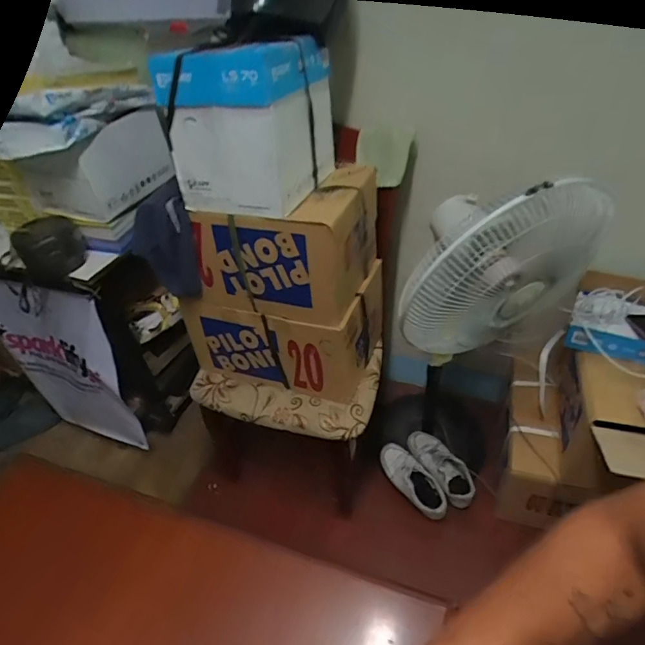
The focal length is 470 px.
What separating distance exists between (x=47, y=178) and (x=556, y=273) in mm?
1144

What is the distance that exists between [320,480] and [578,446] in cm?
71.6

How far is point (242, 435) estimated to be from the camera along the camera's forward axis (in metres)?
1.395

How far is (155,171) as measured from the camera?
1232 mm

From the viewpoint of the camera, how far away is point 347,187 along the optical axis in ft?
3.185

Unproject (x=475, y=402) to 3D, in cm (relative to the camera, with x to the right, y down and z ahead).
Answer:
(52.0, 27.3, 159.1)

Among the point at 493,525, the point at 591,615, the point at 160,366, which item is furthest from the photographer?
the point at 160,366

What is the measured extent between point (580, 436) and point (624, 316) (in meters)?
0.346

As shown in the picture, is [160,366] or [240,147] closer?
[240,147]

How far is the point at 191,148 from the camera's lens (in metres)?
0.855

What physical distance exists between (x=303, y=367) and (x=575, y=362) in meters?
0.650

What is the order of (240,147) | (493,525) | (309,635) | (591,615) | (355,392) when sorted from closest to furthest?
(591,615) < (309,635) < (240,147) < (355,392) < (493,525)

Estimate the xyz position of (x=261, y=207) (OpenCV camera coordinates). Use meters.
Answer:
(-0.114, -0.216, 0.879)

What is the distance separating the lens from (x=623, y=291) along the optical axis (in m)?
1.094

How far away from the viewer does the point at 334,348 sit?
1058mm

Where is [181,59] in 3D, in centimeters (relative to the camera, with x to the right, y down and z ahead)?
(-23.1, -43.2, 76.9)

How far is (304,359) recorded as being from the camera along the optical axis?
110.5 cm

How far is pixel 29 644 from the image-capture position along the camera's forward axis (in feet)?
1.674

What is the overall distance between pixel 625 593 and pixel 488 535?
1133mm

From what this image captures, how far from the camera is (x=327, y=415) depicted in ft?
3.681

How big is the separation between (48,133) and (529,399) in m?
1.385

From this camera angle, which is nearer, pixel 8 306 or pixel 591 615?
pixel 591 615

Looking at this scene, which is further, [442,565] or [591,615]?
[442,565]
